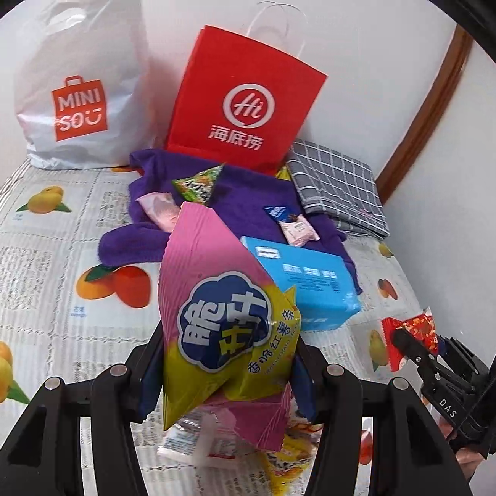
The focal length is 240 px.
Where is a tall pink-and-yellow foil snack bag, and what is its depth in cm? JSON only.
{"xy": [231, 326], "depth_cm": 7.9}
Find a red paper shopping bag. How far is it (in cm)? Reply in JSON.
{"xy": [245, 97], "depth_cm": 30.7}
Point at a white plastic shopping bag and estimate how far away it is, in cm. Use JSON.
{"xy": [82, 99], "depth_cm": 22.6}
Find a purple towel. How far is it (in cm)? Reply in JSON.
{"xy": [241, 192], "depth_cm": 41.4}
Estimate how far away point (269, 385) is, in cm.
8.4
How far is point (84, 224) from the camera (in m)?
0.256
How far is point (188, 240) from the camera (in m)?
0.094
